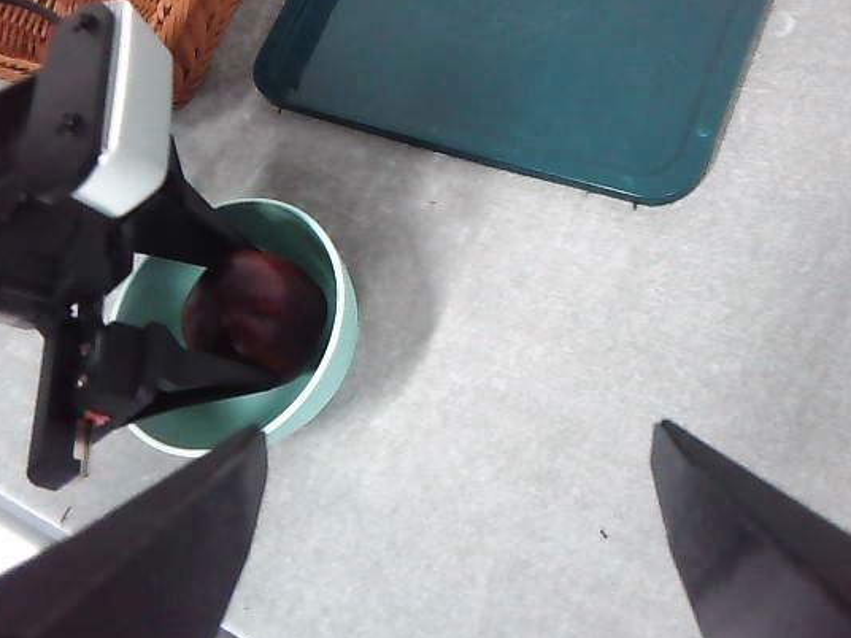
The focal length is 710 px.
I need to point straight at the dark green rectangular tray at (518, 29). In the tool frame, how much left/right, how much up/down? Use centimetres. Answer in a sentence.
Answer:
Shift 3.3 cm right and 5.5 cm up.
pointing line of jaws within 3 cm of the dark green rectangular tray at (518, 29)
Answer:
no
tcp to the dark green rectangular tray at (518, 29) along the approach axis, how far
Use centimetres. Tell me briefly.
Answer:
The dark green rectangular tray at (518, 29): 31.1 cm.
